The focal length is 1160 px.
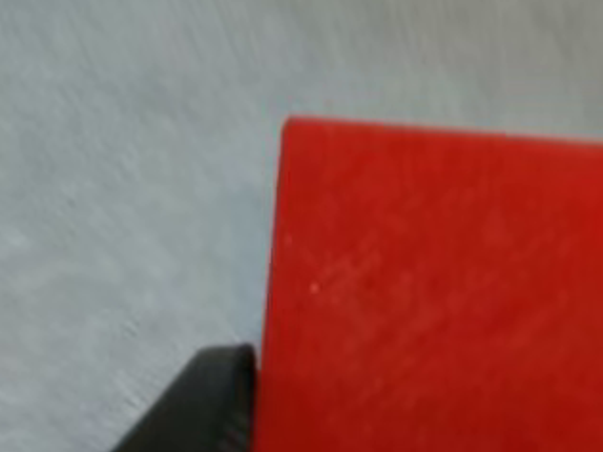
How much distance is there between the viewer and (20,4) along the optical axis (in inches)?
12.02

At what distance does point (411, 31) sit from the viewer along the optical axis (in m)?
0.301

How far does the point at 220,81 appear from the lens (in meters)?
0.302

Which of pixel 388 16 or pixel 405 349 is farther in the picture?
pixel 388 16

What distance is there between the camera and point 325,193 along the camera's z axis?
4.59 inches

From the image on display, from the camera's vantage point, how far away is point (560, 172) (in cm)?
11.5

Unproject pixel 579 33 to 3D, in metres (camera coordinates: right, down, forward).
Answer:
(0.073, -0.051, 0.300)

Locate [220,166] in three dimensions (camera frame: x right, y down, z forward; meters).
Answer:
(-0.021, -0.015, 0.301)

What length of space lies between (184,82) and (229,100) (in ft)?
0.041

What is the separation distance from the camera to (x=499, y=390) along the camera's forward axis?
114 millimetres

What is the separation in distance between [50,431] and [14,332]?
0.026 metres

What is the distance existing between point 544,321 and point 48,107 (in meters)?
0.213

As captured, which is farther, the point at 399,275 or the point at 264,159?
the point at 264,159

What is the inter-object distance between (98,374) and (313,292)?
0.191 metres

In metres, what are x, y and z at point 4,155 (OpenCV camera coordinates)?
(-0.075, -0.018, 0.303)

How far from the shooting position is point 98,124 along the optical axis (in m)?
0.302

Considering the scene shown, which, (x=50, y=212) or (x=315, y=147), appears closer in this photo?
(x=315, y=147)

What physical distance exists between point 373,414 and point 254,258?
18.4 centimetres

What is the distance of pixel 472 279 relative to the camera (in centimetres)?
11.5

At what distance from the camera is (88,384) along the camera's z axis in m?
0.298

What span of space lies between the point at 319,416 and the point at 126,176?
0.193 metres
